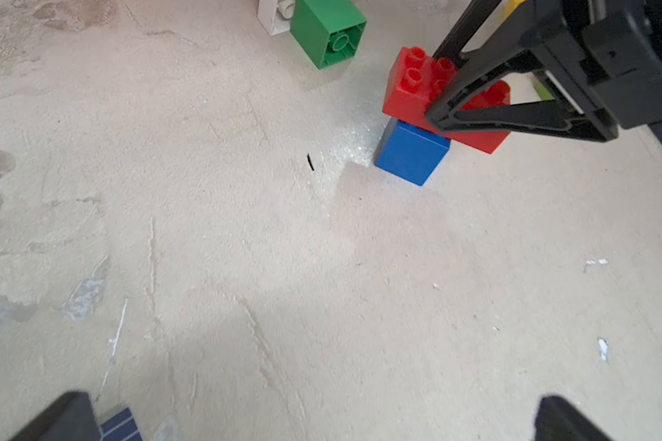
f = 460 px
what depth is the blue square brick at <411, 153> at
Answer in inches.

around 10.2 inches

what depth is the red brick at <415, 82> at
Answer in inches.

around 9.4 inches

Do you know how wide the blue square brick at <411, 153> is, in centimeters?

around 3.4 centimeters

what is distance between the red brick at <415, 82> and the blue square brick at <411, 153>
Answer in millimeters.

around 40 millimeters

